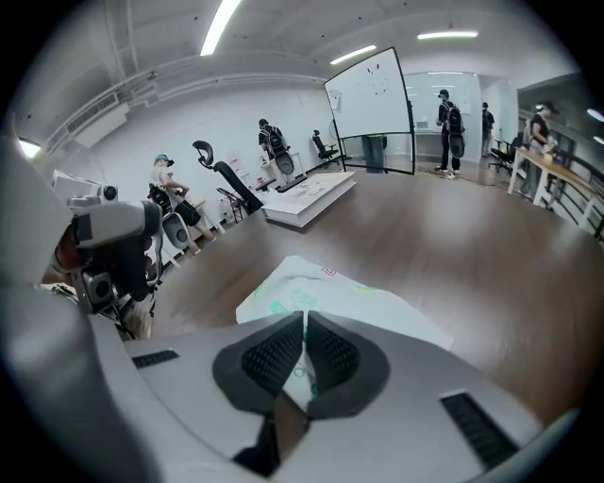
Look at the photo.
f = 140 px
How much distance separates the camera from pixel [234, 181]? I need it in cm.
81.4 cm
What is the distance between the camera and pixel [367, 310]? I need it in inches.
4.4 in
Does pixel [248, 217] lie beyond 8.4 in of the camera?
Yes
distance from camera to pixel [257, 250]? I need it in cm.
30.7 cm
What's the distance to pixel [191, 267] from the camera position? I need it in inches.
13.7 in
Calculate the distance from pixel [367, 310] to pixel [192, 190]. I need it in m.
3.422 m
